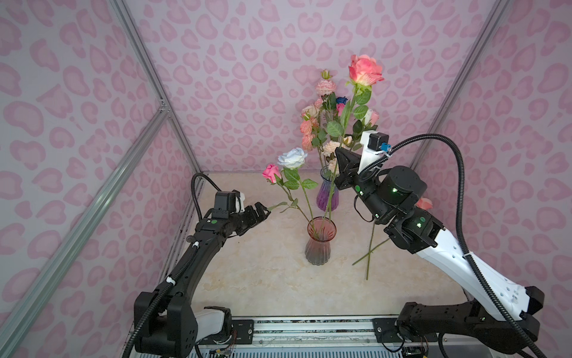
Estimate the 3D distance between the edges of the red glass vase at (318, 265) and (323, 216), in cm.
21.6
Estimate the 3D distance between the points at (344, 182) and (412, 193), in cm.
14.8
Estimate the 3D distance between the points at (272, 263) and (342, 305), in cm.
30.6
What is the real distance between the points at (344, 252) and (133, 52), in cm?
108.1
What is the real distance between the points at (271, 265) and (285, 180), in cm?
40.2
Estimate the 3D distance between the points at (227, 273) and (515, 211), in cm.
101.5
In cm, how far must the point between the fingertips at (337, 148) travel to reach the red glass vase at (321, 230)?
35.5
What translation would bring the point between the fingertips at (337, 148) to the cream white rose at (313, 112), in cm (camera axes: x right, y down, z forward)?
-3.5, -19.4, 29.0
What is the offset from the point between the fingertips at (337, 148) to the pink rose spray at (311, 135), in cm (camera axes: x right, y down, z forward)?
-4.5, -10.2, 27.4
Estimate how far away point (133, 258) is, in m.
0.788
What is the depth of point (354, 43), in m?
0.810
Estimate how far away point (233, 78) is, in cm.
89.4
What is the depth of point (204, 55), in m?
0.831
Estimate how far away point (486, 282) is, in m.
0.381
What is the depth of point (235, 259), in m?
0.920
